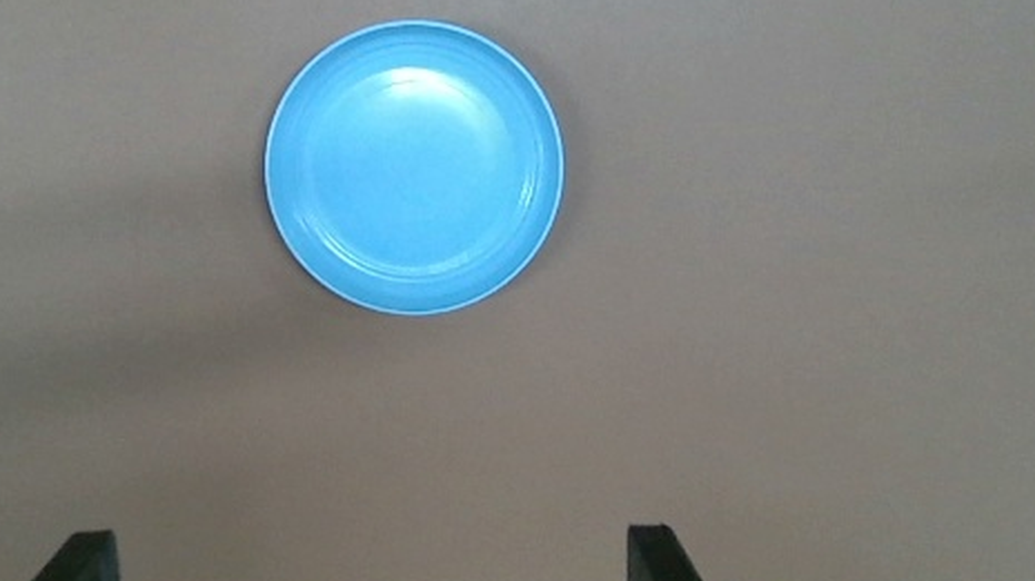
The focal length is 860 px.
Quick check: width of the sky blue plate at column 415, row 156? Round it. Spell it out.
Twenty centimetres.
Guess how far the sky blue plate at column 415, row 156 is from the lens. Round it. Spell it out.
Fifty-nine centimetres.
